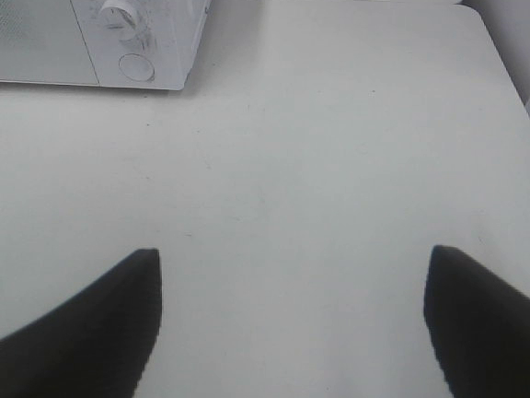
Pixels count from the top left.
Moving sideways, through which edge could the round button at [135, 67] leave the frame only after the longer trip: left or right? right
To push the white microwave at [86, 21] out of the shot without it ever being centred, should the camera turn left or right? right
